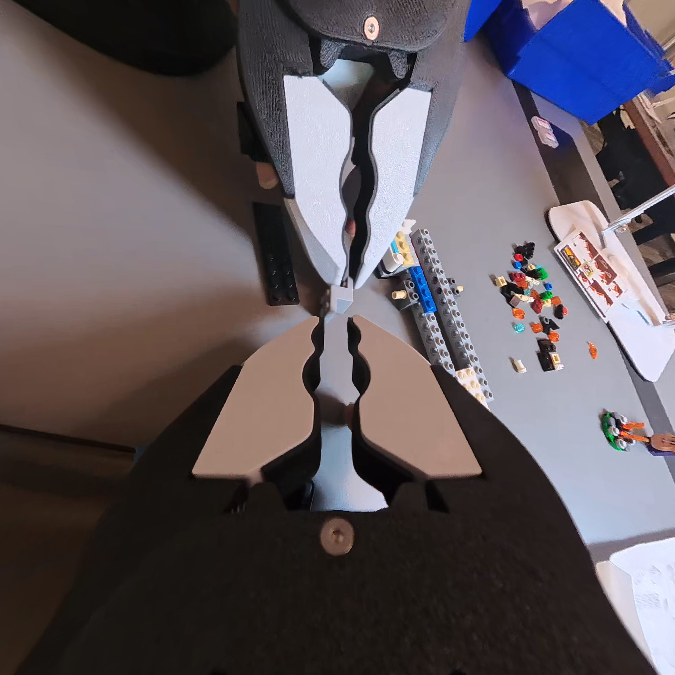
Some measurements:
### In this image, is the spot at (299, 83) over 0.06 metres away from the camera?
yes

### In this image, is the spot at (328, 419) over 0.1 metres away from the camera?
yes

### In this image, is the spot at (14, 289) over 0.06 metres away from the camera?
yes

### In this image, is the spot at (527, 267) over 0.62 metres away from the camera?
no

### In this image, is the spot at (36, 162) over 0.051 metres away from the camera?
yes

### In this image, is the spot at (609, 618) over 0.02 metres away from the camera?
yes

